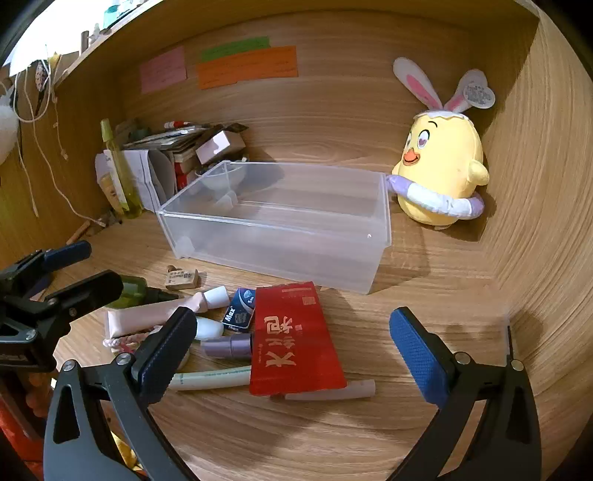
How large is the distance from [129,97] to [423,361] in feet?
2.34

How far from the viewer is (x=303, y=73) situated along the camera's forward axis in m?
0.32

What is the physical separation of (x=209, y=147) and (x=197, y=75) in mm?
181

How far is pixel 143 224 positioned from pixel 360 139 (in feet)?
1.43

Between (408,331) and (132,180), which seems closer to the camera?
(408,331)

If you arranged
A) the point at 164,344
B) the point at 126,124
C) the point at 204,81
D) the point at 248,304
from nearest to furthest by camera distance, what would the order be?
1. the point at 164,344
2. the point at 248,304
3. the point at 204,81
4. the point at 126,124

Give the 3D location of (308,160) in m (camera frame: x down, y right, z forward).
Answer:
(-0.169, 0.033, 0.426)

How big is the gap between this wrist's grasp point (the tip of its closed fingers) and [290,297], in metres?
0.07

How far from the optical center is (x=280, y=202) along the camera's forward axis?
1.217 feet

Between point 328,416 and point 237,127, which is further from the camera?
point 237,127

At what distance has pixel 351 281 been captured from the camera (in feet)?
0.72

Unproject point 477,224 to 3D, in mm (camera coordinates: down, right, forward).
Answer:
(-34, 297, 276)

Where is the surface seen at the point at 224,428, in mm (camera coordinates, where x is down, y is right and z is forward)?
(142, -53, 130)

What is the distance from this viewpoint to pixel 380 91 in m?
0.31

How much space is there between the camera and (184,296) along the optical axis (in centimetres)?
23.9

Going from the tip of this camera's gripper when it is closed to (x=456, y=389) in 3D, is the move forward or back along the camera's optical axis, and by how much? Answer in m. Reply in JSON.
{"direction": "back", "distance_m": 0.082}

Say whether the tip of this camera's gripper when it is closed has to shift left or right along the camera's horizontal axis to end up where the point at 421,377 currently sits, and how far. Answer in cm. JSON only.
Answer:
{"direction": "right", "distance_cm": 5.0}

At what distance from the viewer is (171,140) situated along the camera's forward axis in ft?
1.07

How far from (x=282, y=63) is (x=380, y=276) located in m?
0.39

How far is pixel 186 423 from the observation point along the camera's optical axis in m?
0.13

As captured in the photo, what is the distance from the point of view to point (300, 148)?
41.5 centimetres

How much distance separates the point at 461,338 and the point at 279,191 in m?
0.32

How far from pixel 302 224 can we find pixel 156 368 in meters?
0.29

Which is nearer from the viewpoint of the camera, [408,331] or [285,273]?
[408,331]

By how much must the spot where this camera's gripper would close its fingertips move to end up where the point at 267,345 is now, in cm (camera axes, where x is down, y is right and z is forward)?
(3.1, -1.8, 1.6)

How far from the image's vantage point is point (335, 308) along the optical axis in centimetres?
21.9

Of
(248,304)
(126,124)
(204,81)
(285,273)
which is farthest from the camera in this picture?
(126,124)
